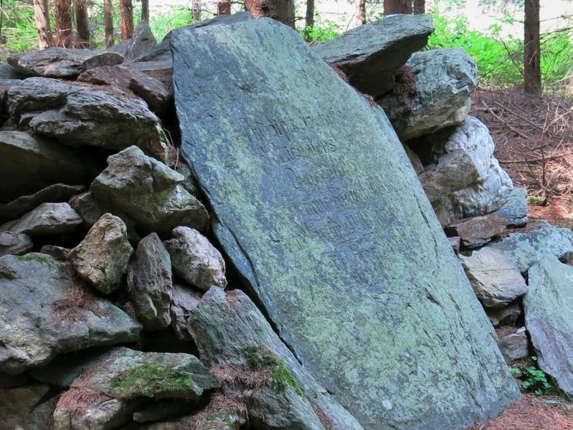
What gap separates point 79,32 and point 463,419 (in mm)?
12224

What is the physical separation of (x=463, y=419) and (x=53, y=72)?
10.6 ft

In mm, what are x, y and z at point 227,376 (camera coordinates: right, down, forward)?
(-285, 779, 3940)

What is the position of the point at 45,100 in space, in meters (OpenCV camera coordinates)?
(-1.32, -0.62, 4.58)

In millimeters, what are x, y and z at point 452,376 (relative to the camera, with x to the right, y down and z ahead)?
(992, 977, 4996)

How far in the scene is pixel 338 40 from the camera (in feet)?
21.9

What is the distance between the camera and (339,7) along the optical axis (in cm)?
3502

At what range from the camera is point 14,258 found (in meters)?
4.11

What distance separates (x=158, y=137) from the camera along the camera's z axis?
4.69 metres

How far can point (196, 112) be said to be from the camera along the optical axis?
5.23 meters

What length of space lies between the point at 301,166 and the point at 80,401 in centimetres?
227

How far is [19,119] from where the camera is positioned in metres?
4.60

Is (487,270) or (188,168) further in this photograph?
(487,270)

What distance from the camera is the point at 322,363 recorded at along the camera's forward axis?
15.2 ft

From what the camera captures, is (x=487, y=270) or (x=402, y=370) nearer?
(x=402, y=370)

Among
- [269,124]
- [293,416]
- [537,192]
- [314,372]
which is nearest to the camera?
[293,416]

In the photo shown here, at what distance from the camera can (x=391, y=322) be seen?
499 centimetres

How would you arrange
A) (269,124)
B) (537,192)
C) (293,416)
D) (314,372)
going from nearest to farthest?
(293,416) < (314,372) < (269,124) < (537,192)

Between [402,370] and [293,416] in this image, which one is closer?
[293,416]

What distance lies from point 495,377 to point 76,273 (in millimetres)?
2681

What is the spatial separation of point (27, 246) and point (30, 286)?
0.35m

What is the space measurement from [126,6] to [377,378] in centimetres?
1188

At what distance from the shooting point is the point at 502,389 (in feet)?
17.0
